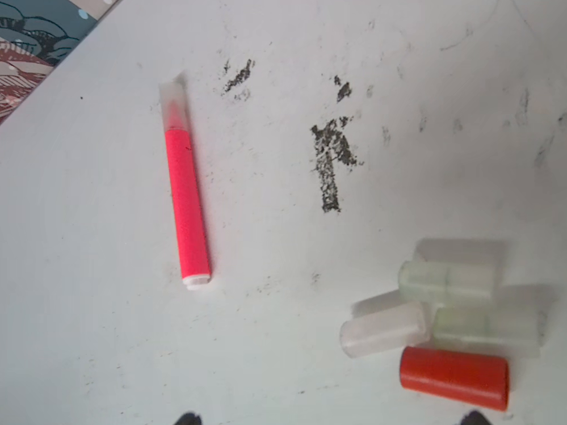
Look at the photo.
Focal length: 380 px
From the camera's view, is it untrue that the translucent pen cap located at (173, 96) is not to the right of the red cap located at (468, 378)? Answer: no
Pulling the translucent pen cap located at (173, 96) toward the side edge of the photo it's farthest from: left or right? Answer: right
Suppose the arm on whichever side of the frame is closer handles the red cap located at (468, 378). Is that the left-side arm? Answer: no
Rotating the picture 90 degrees counterclockwise, which would sit farther left, the translucent pen cap located at (173, 96) or the red cap located at (468, 378)? Answer: the translucent pen cap
